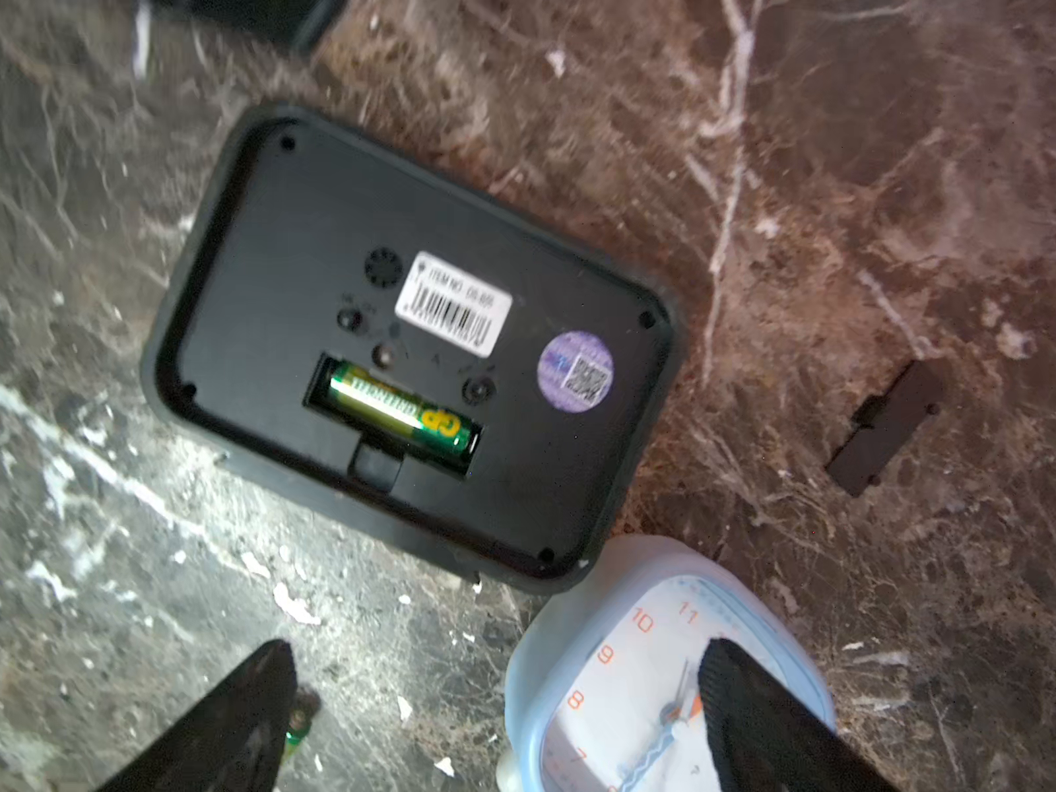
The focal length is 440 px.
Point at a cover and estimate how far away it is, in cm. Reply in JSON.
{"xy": [884, 429], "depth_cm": 17.7}
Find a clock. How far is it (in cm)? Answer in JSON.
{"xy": [620, 651], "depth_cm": 14.4}
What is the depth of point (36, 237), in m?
0.17
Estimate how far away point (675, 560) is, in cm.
14.0
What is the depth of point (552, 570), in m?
0.14
